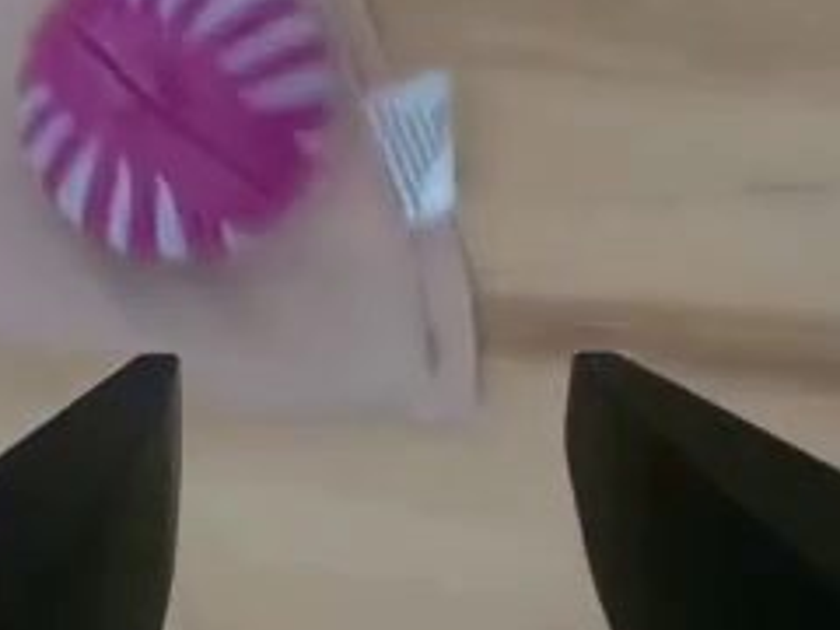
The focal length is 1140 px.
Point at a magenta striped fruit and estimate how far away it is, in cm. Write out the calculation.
Pixel: (180, 96)
Opposite edges: (22, 101), (337, 101)
Apparent size = 337 − 22 = 315 px
True size ≈ 5.4 cm
Distance from the camera = focal length × true size / apparent size = 1140 × 5.4 / 315 = 19.5 cm
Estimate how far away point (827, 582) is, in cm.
6.6
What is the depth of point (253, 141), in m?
0.188
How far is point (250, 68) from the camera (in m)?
0.190
